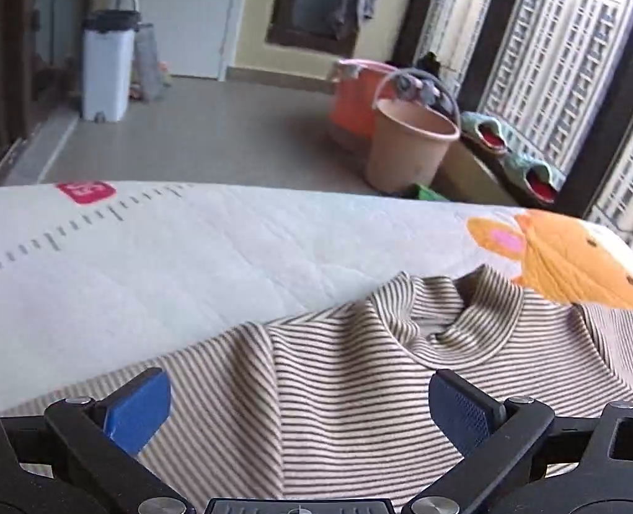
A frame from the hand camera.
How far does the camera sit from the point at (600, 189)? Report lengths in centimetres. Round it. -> 107 cm
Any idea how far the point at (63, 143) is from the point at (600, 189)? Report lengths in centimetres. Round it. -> 164 cm
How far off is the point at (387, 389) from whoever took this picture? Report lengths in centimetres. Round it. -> 23 cm
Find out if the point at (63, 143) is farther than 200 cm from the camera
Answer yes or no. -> no
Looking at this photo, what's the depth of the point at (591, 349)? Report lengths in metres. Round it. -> 0.30 m
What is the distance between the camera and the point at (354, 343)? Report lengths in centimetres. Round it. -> 25 cm
